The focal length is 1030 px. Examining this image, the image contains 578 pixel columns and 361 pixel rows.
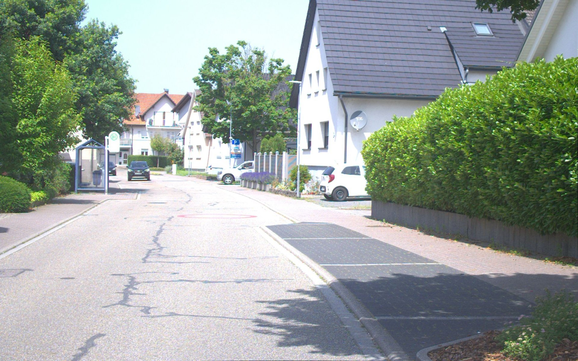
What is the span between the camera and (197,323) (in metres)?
10.1

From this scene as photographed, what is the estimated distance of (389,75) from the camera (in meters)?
44.2

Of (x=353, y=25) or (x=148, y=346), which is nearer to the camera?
(x=148, y=346)

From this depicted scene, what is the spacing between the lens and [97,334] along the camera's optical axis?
9.55 m

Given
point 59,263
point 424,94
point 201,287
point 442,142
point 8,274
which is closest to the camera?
point 201,287

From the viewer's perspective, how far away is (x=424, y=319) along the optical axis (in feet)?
33.5

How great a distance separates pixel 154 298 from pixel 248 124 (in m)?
66.9

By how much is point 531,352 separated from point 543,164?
903cm

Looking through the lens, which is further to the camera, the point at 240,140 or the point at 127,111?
the point at 240,140

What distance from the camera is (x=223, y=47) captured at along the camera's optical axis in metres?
79.5

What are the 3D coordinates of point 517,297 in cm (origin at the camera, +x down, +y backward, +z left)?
(139, -1188, -265)

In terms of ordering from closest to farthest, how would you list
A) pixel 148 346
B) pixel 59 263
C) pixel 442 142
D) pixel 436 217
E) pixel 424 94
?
pixel 148 346
pixel 59 263
pixel 442 142
pixel 436 217
pixel 424 94

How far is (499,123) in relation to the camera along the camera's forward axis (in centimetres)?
1768

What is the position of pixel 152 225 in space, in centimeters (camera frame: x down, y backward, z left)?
(122, -2636, 345)

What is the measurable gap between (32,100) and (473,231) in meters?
18.9

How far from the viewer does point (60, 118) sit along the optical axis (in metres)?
36.4

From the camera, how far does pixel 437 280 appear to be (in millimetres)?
13544

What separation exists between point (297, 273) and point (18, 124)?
21.9 metres

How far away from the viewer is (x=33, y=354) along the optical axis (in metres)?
8.40

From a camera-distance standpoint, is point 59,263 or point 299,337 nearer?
point 299,337

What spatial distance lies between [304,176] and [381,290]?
35.4 m

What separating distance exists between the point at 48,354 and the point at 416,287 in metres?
5.71

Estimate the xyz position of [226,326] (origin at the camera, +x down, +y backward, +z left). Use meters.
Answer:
(1.43, -9.92, 0.58)
